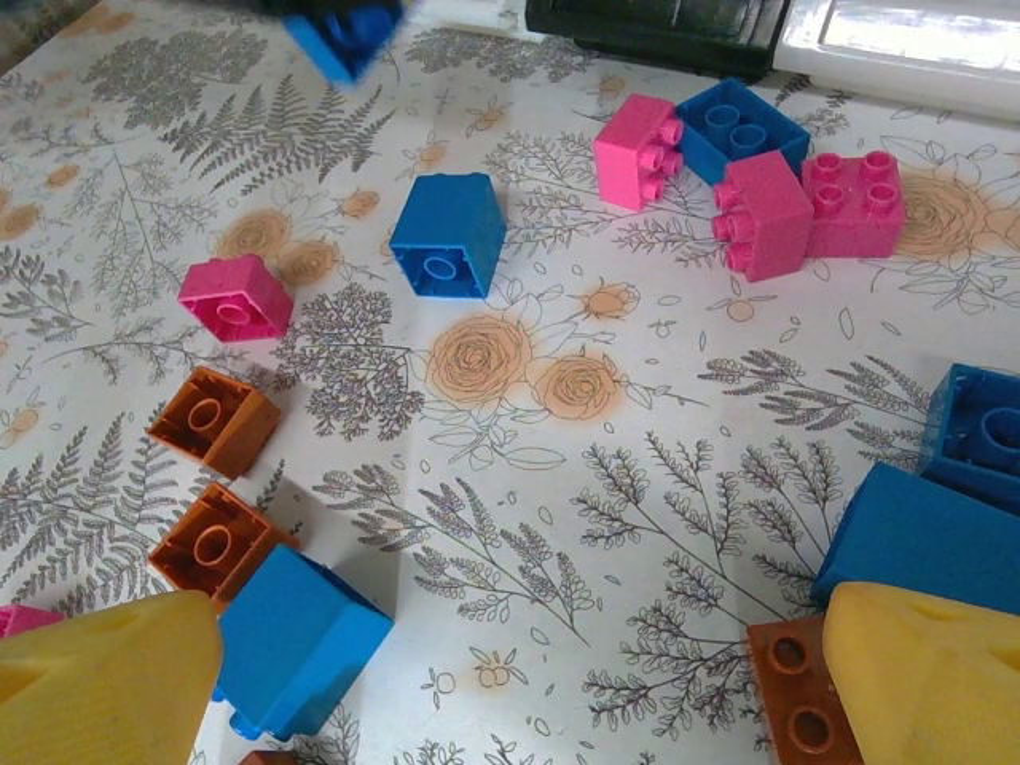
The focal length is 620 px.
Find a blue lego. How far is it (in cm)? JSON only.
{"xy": [303, 633], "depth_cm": 16.6}
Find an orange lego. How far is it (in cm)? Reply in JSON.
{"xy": [217, 421], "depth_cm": 22.3}
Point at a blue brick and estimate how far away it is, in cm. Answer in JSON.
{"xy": [451, 230], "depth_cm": 23.3}
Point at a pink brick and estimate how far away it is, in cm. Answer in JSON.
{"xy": [635, 147], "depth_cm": 23.4}
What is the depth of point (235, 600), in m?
0.175
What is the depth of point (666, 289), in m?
0.236
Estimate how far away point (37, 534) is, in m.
0.243
